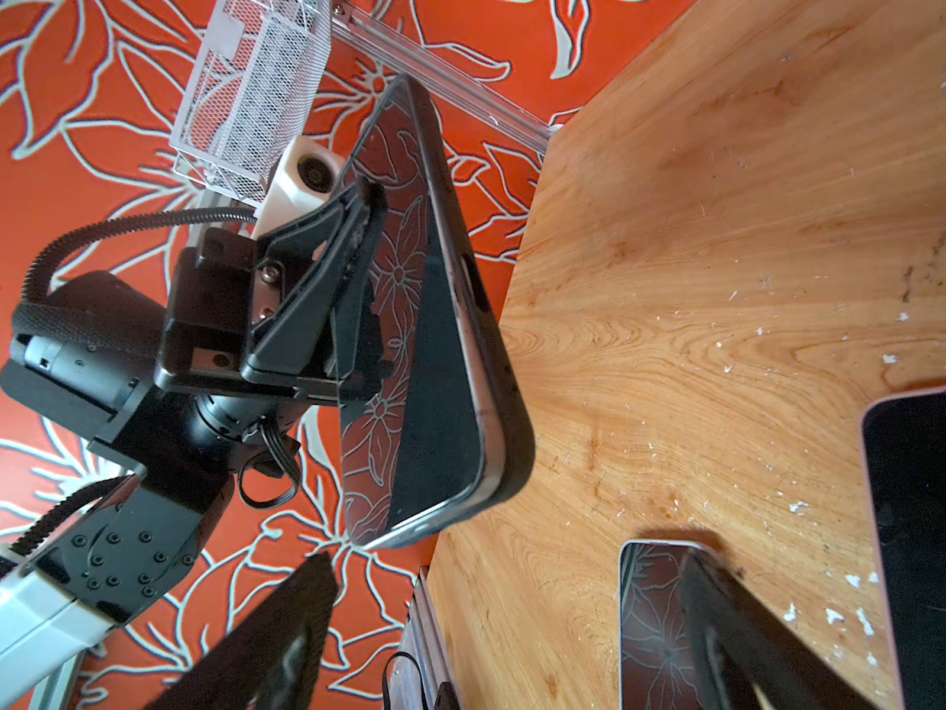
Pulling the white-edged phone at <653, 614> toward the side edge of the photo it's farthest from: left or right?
Left
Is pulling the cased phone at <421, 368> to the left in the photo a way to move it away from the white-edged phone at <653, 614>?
Yes
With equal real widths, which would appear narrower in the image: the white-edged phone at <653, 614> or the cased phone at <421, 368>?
The white-edged phone
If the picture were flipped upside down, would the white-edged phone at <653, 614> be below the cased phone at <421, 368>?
No
